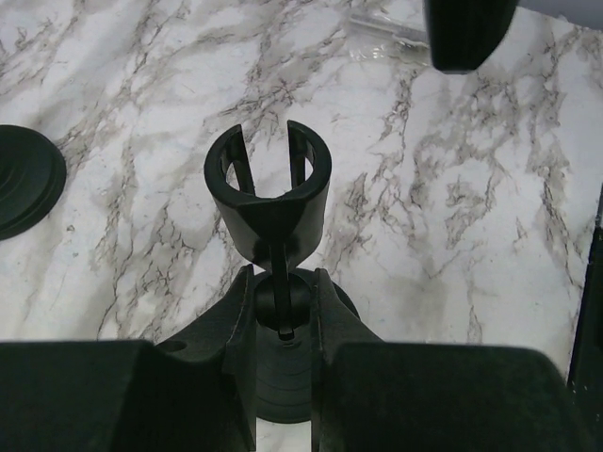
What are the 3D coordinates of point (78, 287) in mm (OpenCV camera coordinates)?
(-184, 46, 297)

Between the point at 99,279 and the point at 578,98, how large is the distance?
1.634ft

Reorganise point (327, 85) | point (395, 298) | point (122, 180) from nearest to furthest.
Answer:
1. point (395, 298)
2. point (122, 180)
3. point (327, 85)

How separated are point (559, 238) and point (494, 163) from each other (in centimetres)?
8.9

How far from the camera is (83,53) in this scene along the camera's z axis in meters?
0.392

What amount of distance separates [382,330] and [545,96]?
0.308 m

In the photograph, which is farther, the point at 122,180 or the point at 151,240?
the point at 122,180

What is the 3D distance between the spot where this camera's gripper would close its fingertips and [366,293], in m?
0.166

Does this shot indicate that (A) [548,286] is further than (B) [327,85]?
No

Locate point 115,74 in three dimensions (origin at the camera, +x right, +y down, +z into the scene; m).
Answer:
(-0.198, -0.163, 0.382)

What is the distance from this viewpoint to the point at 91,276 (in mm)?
301

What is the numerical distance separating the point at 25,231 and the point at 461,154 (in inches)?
15.75

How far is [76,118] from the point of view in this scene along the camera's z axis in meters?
0.360

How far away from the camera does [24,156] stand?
12.71 inches

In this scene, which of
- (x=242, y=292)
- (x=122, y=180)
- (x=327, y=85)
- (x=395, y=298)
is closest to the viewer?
(x=242, y=292)

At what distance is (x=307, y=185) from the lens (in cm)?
11.6

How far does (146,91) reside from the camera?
1.228ft

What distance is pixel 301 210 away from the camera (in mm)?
118

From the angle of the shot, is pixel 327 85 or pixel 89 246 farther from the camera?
pixel 327 85

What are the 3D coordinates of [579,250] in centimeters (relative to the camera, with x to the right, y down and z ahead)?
(24.2, 1.7, 32.1)

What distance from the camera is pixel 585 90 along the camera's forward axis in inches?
15.32

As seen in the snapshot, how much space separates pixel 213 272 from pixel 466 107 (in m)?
0.299

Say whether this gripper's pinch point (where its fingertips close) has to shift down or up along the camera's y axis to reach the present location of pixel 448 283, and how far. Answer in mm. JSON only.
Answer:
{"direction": "down", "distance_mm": 26}

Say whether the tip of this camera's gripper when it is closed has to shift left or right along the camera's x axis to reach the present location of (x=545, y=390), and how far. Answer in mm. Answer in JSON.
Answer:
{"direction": "right", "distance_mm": 29}

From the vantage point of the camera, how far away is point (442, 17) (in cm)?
8.1

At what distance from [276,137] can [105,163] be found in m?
0.161

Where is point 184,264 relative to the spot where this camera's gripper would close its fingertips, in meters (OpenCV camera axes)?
(-0.094, 0.009, 0.158)
